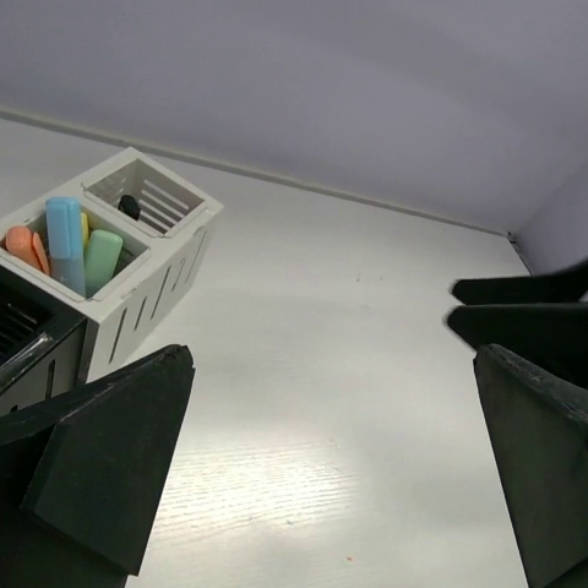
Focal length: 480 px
Is the black container located at (x=11, y=324) to the gripper's left or to its right? Answer in a sentence.
Relative to my fingers, the black container located at (x=11, y=324) is on my left.
The white box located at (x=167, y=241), left of the hand or right of it? Answer in a sentence.
In this image, the white box sits on the gripper's left.
Looking at the image, how far left or right of the fingertips is the marker located at (x=63, y=211)? Round it. Answer in a sentence.
Seen from the wrist camera, the marker located at (x=63, y=211) is offset from the fingertips by 21 cm to the left.
